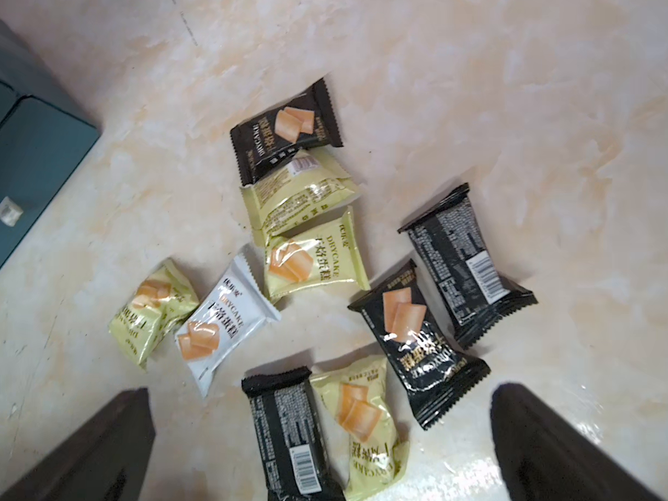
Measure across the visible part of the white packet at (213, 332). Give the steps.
True size: about 7.1 cm
Edges: (187, 360), (258, 287)
Apparent size = sqrt((258 - 187)^2 + (360 - 287)^2) = 102 px
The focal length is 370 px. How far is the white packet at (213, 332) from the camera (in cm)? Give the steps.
Distance from the camera = focal length * true size / apparent size = 370 * 7.1 / 102 = 25.8 cm
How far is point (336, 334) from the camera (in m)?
0.263
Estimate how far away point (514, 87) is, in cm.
26.3
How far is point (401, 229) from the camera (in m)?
0.252
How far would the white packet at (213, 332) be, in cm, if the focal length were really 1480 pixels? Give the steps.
Distance from the camera = focal length * true size / apparent size = 1480 * 7.1 / 102 = 103.0 cm
